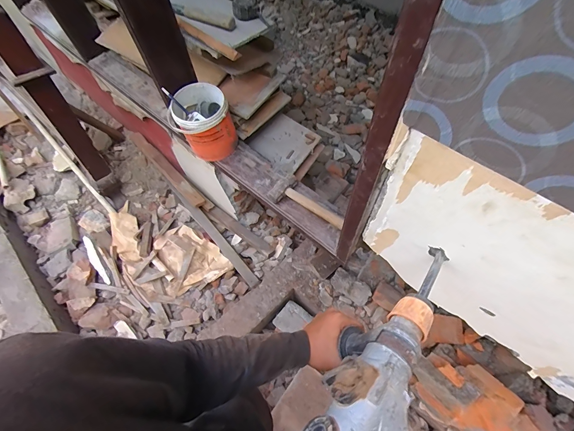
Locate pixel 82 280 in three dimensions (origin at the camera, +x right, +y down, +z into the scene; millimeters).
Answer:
(-1020, 327, 1467)

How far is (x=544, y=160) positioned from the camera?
297 mm

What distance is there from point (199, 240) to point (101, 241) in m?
0.554

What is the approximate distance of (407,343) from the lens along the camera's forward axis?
0.375 m

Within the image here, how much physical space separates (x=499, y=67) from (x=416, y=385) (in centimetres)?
102.3

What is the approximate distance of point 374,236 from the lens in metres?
0.639

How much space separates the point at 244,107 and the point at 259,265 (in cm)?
69.3

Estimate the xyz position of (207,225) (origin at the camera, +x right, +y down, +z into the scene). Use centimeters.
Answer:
(-40.4, 5.0, 149.2)

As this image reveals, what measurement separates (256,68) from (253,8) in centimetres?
18.1

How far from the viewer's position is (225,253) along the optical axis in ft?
4.797

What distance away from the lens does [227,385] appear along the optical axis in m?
0.401

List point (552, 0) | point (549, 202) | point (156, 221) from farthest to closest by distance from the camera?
point (156, 221), point (549, 202), point (552, 0)

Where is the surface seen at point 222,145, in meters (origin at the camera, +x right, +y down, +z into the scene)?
(-0.225, -0.246, 1.027)

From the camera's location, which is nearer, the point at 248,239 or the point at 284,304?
the point at 284,304

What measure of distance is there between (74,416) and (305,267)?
3.801 feet

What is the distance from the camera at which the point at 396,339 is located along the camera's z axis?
377 mm

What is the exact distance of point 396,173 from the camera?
1.496ft

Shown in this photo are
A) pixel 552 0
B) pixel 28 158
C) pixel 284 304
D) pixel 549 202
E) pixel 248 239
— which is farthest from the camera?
pixel 28 158

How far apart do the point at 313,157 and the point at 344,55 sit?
1.431 m

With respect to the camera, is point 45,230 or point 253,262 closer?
point 253,262

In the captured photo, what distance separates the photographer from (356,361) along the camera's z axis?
0.349m

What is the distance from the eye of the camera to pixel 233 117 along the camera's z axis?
1.085 m

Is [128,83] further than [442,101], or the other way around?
[128,83]
